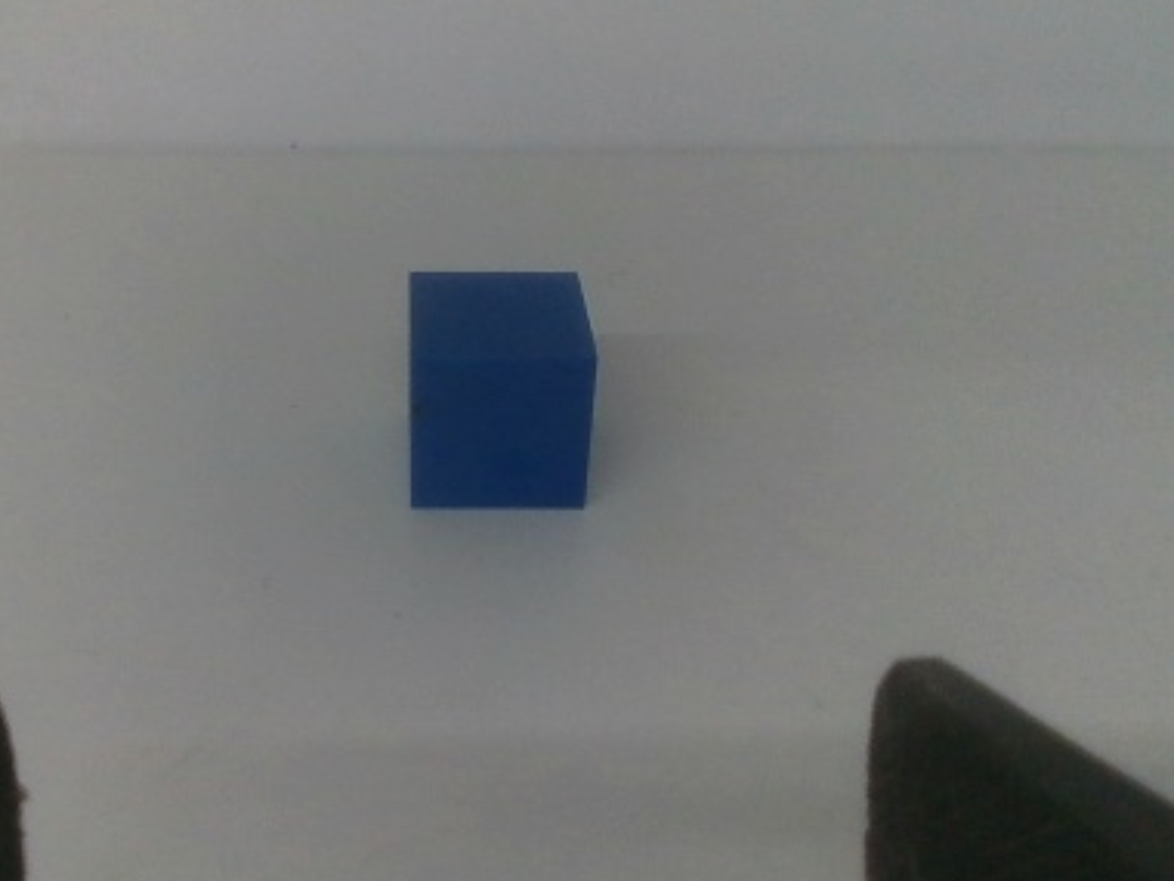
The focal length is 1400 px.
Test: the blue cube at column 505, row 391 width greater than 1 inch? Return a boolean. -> True
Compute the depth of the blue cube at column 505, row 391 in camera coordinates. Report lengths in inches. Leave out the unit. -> 14.6
